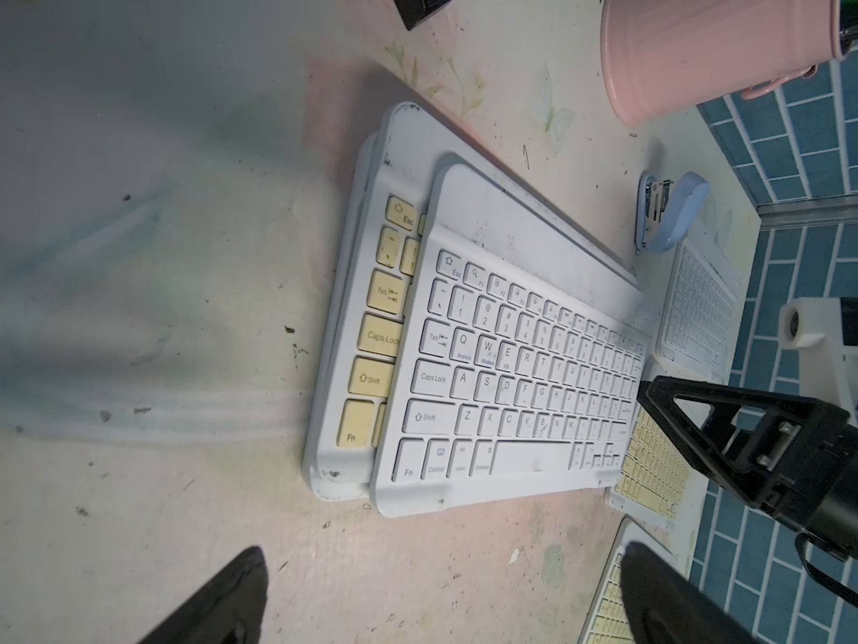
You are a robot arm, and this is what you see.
Input: Which way to the yellow-keyed keypad at (356, 419) from the tool tip, left or right?
Output: Left.
Input: Along the approach direction, how far is the yellow-keyed keypad at (356, 419) past the fingertips?
Output: 5.5 centimeters.
